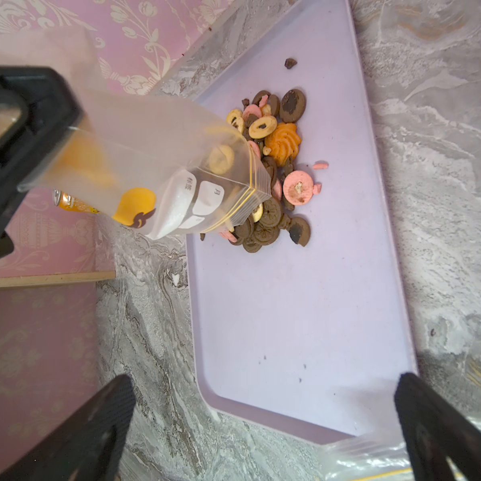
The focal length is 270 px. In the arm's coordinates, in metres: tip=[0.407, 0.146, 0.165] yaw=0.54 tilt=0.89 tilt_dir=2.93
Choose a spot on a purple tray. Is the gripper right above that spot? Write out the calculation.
Purple tray: pixel (291, 312)
Where the gripper would land: (393, 324)
Gap right in the image ~ -0.096 m
Gap up in the image ~ -0.003 m
Image right, in the arm's axes = (cos(yaw), sin(yaw)) = (cos(0.54), sin(0.54)) = (0.858, 0.514)
Image up, in the arm's axes = (-sin(yaw), cos(yaw)) = (-0.514, 0.858)
Move = gap right * image right + gap up * image up = -0.096 * (0.858, 0.514) + (-0.003) * (-0.514, 0.858) = (-0.081, -0.052) m
Target = tip + move = (0.407, 0.146) + (-0.081, -0.052) = (0.326, 0.094) m
Distance to move = sqrt((-0.081)**2 + (-0.052)**2) = 0.096 m
Lined up (within 0.02 m)? 0.096 >= 0.02, so no
